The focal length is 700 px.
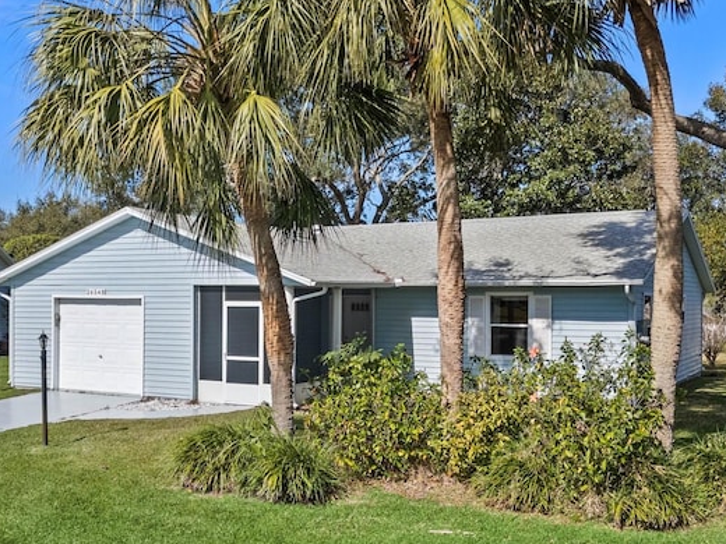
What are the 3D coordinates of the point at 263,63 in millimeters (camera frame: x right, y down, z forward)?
(-1068, -2232, 7355)

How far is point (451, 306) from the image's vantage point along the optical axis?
8129mm

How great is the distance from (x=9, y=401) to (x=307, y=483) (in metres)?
9.45

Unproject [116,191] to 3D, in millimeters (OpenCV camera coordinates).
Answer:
(-2931, -954, 8161)

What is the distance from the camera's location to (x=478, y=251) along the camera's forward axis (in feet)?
50.7

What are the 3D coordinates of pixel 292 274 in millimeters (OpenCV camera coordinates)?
(-1307, 37, 12837)

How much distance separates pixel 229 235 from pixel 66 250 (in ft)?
24.5

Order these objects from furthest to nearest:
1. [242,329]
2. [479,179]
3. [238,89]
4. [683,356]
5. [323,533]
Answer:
1. [479,179]
2. [683,356]
3. [242,329]
4. [238,89]
5. [323,533]

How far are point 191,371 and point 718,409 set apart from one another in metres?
10.1

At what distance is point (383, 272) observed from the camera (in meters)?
15.1

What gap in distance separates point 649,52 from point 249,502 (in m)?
6.40

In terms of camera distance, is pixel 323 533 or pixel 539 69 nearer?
pixel 323 533

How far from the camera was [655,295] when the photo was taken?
7615mm

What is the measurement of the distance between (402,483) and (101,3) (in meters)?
6.39

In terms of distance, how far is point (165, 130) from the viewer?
6850 millimetres

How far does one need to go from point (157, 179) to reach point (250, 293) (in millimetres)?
6316

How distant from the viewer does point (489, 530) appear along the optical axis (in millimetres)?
6305

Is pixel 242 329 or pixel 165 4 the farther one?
pixel 242 329

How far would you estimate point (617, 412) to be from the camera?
21.7 feet

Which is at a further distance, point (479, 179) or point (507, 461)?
point (479, 179)

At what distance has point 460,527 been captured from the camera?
21.0 ft

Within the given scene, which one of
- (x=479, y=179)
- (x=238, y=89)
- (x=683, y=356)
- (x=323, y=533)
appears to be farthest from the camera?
(x=479, y=179)

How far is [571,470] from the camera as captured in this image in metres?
6.76
